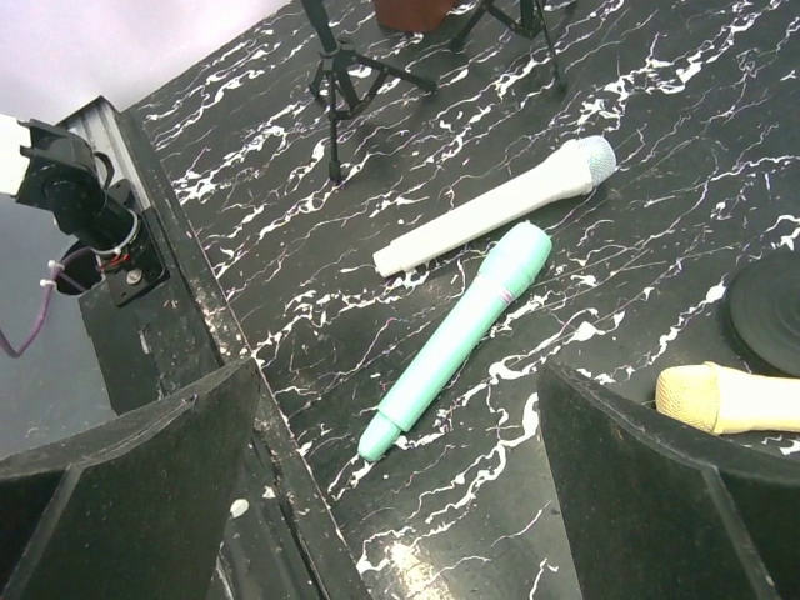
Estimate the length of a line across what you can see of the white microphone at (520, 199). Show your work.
Actual span ≈ 23.2 cm
Edges: (383, 277), (611, 148)
Apparent span = √((611 - 383)² + (277 - 148)²) = 262 px
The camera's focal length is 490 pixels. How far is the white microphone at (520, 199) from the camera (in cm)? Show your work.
Depth = focal length × actual span / apparent span = 490 × 23.2 / 262 = 43.4 cm
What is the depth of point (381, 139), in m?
0.562
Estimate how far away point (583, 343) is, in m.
0.398
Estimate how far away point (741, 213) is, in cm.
41.1
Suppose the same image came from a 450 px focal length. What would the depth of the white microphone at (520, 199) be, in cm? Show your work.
Depth = focal length × actual span / apparent span = 450 × 23.2 / 262 = 39.8 cm
